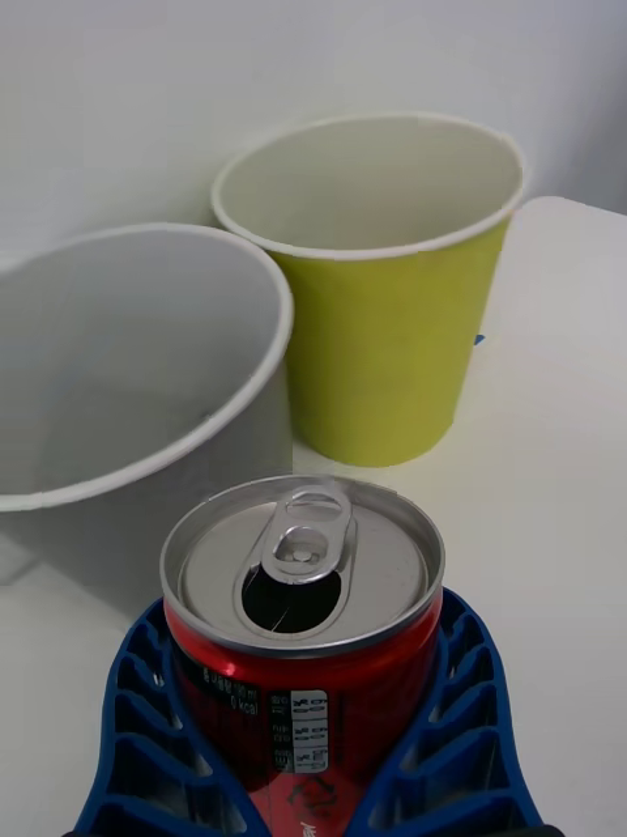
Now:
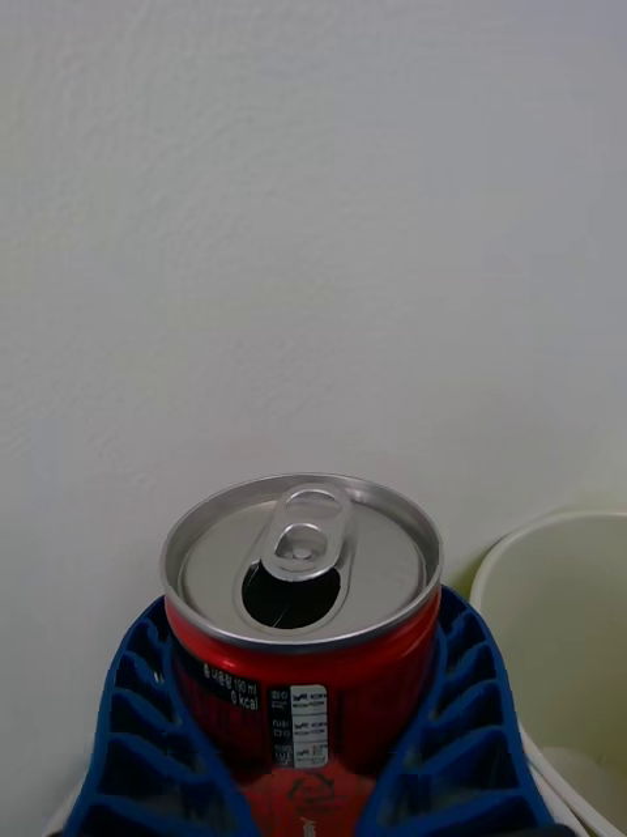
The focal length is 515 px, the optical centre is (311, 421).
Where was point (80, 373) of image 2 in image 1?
out of view
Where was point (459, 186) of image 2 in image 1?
out of view
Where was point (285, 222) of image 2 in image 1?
out of view
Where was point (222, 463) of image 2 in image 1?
out of view
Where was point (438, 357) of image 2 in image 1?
out of view
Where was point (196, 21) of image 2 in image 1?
out of view
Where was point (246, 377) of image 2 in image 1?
out of view
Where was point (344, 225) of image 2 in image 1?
out of view
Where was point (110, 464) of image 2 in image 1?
out of view
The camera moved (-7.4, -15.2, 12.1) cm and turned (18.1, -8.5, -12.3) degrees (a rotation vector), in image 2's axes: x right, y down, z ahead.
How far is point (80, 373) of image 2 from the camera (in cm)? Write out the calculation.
Match in image 1: out of view, so can't triangulate
Depth ≈ 16.4 cm
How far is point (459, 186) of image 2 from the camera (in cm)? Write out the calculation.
Match in image 1: out of view, so can't triangulate
Depth ≈ 20.6 cm
